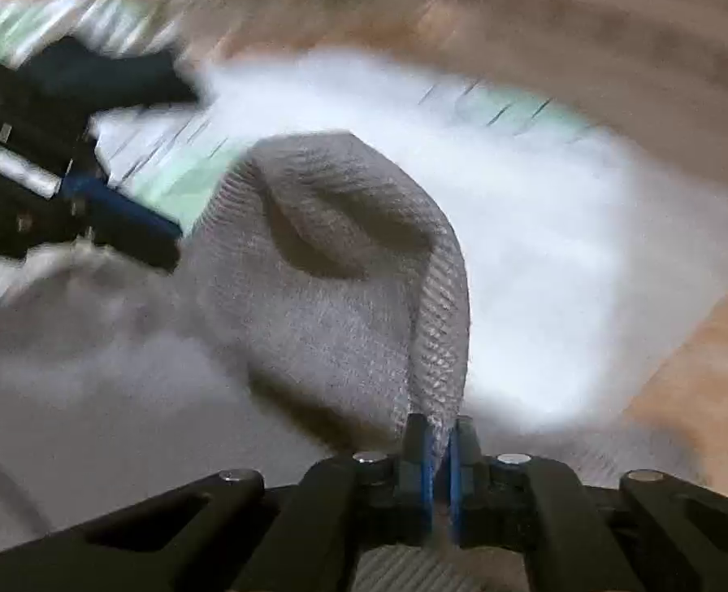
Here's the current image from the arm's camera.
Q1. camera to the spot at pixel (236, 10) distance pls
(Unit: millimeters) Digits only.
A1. 1021

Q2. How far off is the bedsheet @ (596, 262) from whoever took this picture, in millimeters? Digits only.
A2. 480

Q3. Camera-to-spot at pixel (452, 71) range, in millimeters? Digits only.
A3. 992

